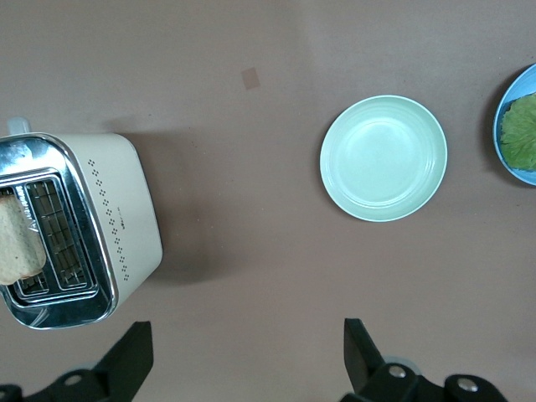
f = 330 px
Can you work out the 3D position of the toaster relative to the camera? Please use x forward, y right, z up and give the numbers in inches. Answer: 14.9, -8.9, 0.9
